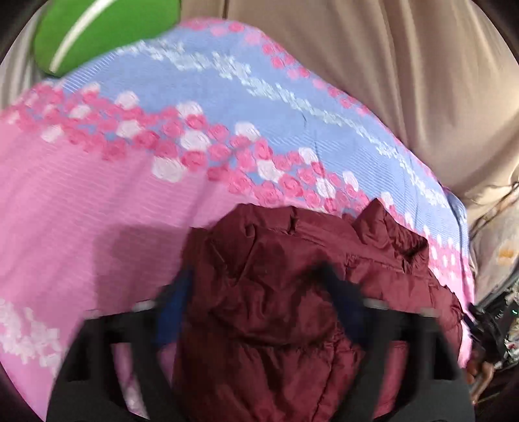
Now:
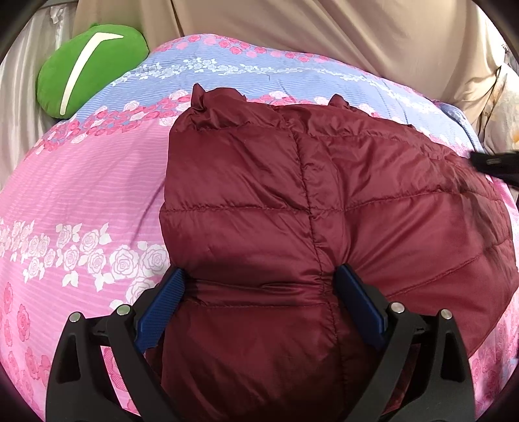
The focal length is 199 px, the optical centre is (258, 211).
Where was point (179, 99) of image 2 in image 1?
[189, 118]
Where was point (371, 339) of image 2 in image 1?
on the gripper
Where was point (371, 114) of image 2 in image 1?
[389, 207]
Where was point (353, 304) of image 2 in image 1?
on the gripper
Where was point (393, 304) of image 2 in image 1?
on the gripper
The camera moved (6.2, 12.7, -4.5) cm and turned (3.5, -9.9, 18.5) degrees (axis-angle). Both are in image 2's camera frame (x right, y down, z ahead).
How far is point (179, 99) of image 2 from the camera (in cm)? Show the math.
In image 1: (189, 118)
Lens distortion: too large to triangulate
Depth by eye ≈ 29.9 cm
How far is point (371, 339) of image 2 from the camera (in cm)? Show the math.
In image 1: it moves with the camera, so can't triangulate
Depth by eye ≈ 6.2 cm
